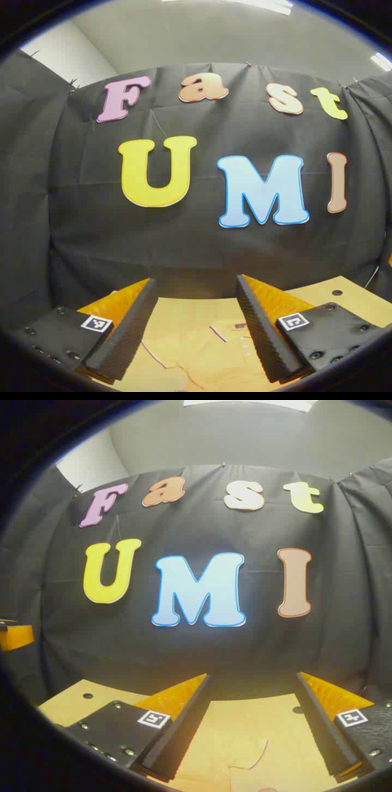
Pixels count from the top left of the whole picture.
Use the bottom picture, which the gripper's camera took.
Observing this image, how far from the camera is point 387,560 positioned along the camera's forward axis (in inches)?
16.33

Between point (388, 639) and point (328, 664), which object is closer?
point (388, 639)

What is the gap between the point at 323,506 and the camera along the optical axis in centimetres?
78.3

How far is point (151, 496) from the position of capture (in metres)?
1.043

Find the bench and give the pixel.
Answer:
(68, 702)

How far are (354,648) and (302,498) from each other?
1060mm

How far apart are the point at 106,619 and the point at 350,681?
1.137 metres

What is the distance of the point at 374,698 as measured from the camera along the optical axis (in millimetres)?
291

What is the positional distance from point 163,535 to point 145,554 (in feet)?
0.440

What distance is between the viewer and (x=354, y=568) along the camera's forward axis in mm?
552

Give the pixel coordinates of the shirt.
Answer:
[231,754]

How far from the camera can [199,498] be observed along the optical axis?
35.37 inches

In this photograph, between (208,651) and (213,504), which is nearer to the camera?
(208,651)

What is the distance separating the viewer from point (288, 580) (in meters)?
0.631

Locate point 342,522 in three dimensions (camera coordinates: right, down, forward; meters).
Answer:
(0.829, -0.541, 0.682)

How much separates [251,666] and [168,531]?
0.795m

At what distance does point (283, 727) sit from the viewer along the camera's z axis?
35.5cm

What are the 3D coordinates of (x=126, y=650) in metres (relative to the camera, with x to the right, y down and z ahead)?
(-0.326, 0.259, 0.698)
